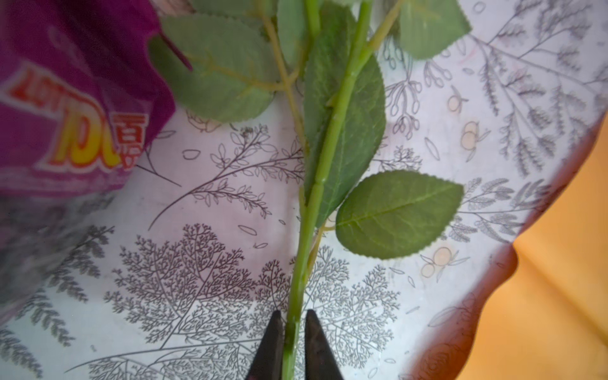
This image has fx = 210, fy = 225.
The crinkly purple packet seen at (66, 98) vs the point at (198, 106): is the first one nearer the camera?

Yes.

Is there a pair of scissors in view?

No, there are no scissors in view.

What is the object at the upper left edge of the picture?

A purple plastic packet

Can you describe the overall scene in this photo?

A green stem with leaves lies across a pale surface printed with dark plant drawings, and the tips of a dark gripper are at the bottom edge. A shiny purple packet with bright lettering is on one side, and something plain and orange is on the other.

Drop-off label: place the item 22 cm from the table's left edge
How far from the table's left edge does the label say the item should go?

22 cm

